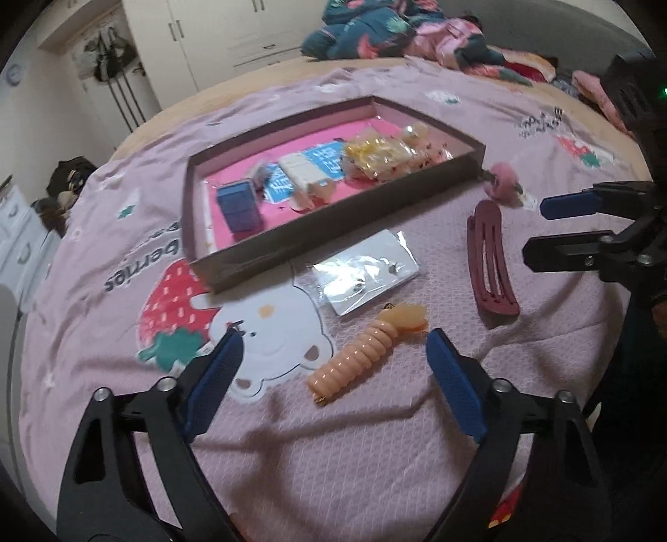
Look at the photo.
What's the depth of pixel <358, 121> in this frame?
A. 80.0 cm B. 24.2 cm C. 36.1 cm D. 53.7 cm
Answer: C. 36.1 cm
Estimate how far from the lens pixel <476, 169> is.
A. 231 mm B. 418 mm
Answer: A. 231 mm
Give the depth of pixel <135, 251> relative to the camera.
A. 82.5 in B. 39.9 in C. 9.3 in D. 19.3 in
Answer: C. 9.3 in
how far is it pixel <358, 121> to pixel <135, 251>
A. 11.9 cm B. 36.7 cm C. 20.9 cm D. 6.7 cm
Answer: B. 36.7 cm
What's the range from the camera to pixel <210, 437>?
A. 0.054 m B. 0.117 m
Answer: B. 0.117 m
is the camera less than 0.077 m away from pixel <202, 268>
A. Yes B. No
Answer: B. No
